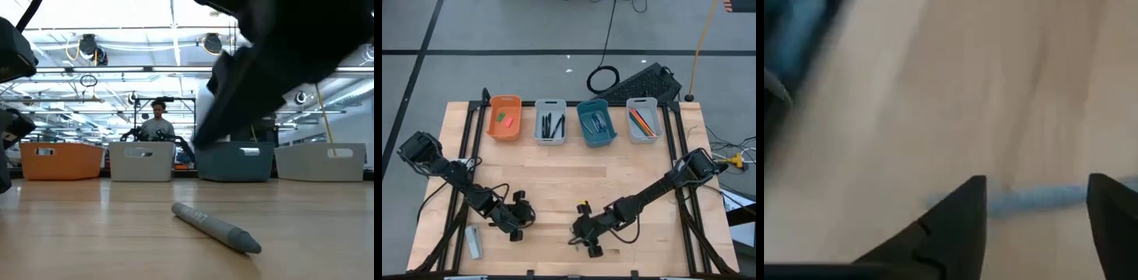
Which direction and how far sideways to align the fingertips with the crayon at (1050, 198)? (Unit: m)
Right: 0.010 m
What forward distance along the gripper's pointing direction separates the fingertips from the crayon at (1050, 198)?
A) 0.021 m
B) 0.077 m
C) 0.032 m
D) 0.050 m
C) 0.032 m
